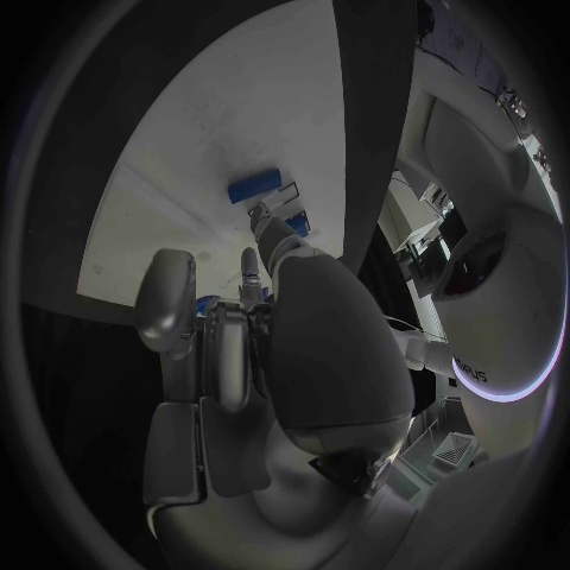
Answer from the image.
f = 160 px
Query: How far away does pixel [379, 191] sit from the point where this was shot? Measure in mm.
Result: 242mm
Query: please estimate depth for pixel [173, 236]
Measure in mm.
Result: 150mm
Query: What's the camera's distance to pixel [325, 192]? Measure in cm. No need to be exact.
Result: 20cm
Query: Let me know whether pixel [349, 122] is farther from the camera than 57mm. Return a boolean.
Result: true
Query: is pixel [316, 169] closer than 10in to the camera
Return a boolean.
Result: true
